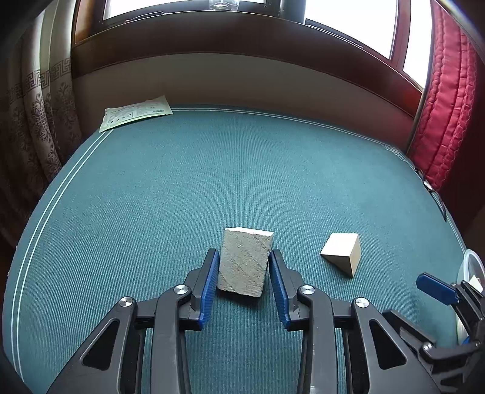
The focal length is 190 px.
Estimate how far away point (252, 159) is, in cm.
23.0
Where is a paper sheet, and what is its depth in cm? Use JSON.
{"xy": [157, 107], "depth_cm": 31.1}
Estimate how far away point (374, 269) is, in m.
0.141
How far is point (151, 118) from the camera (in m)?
0.289
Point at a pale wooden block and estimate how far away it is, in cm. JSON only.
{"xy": [245, 251], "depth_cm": 11.2}
